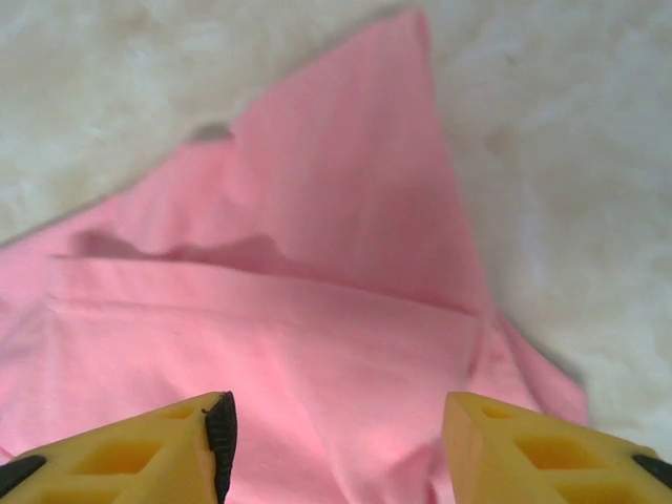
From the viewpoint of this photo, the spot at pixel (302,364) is 16.0 cm away.
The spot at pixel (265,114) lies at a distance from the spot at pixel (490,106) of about 9.2 cm.
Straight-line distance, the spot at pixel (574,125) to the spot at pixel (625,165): 2.4 cm.
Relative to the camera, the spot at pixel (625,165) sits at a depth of 15.3 cm.
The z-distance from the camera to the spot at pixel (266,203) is 17.3 cm.
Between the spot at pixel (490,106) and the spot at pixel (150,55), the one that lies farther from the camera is the spot at pixel (150,55).
